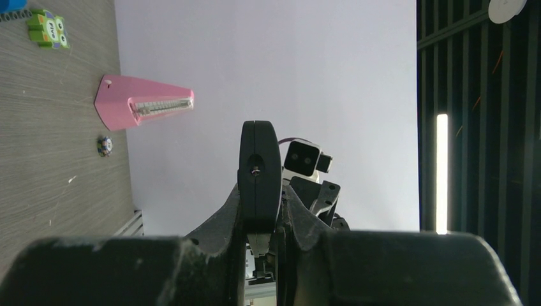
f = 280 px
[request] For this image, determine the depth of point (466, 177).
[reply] 83.4 in
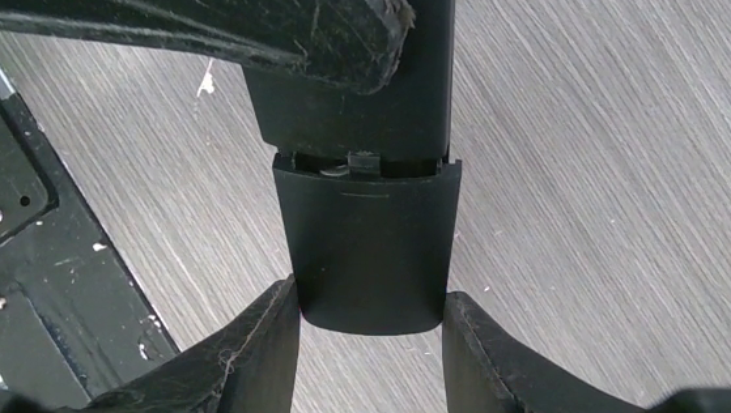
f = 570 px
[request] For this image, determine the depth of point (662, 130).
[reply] 11.9 in
